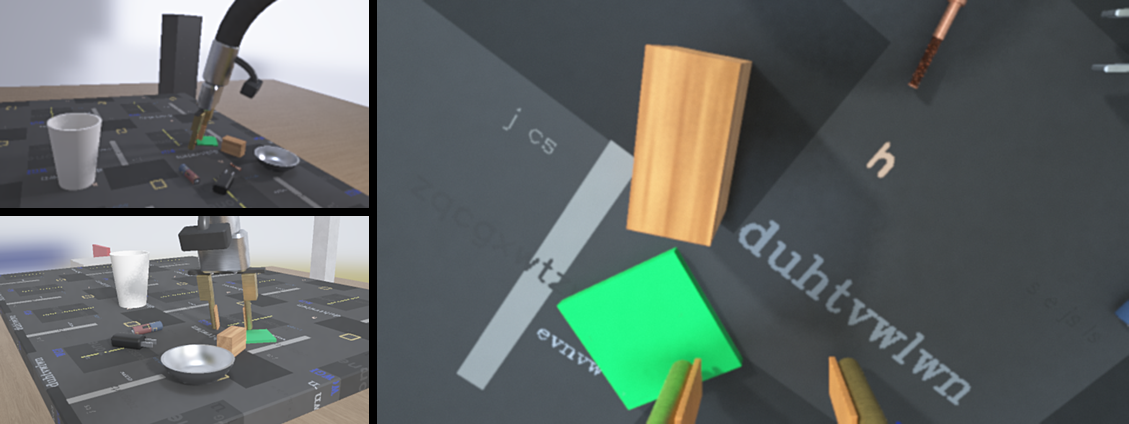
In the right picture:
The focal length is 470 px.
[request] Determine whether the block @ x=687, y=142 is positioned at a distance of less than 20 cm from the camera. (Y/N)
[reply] Y
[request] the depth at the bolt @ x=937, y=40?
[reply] Estimated at 12.5 cm.
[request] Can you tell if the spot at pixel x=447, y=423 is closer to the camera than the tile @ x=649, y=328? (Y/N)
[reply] N
